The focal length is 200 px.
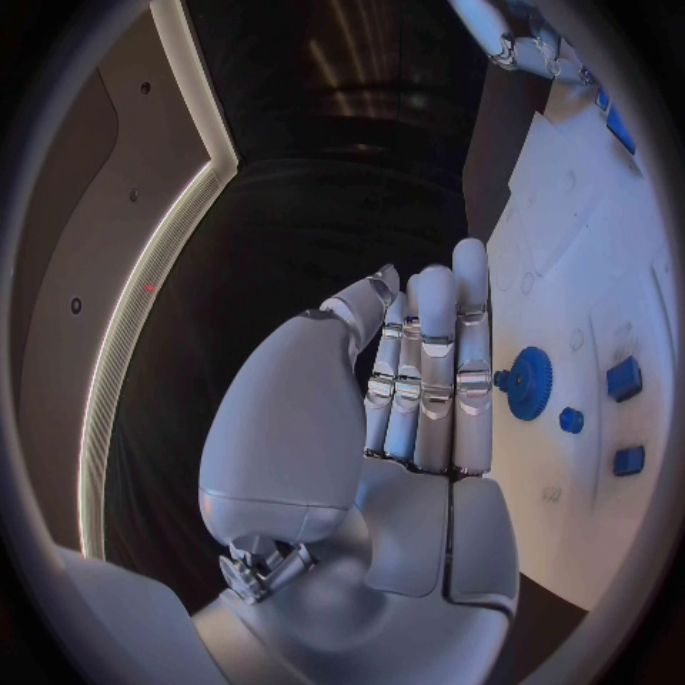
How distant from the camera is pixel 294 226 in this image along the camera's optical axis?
2.851ft

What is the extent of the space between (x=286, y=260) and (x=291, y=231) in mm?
147

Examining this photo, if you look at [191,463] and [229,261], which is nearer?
[191,463]

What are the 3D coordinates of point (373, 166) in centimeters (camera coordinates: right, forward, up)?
(16.2, 92.7, 81.4)

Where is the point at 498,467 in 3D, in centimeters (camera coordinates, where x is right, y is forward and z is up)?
(17.8, 16.3, -11.6)

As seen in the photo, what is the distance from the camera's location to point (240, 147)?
113.0 centimetres

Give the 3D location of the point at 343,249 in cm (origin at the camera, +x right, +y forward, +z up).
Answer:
(-0.8, 77.0, 31.4)

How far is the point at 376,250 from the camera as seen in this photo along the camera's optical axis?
0.741 metres

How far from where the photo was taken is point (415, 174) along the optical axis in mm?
847

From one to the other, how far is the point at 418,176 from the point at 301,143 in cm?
81.3

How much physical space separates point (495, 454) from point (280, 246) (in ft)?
3.135

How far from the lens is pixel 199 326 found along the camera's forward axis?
2.616 ft

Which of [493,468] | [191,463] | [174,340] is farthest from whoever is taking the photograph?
[174,340]

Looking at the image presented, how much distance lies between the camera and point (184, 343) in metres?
0.785

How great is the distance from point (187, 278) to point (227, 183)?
0.816m

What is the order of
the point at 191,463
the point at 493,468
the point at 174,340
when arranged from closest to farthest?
the point at 493,468 → the point at 191,463 → the point at 174,340

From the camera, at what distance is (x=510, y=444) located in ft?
0.506

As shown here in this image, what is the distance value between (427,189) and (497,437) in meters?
0.974

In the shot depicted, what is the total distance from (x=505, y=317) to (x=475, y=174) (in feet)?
1.322

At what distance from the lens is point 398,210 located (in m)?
0.787

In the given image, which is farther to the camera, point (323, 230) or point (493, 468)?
point (323, 230)

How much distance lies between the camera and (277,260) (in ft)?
2.688
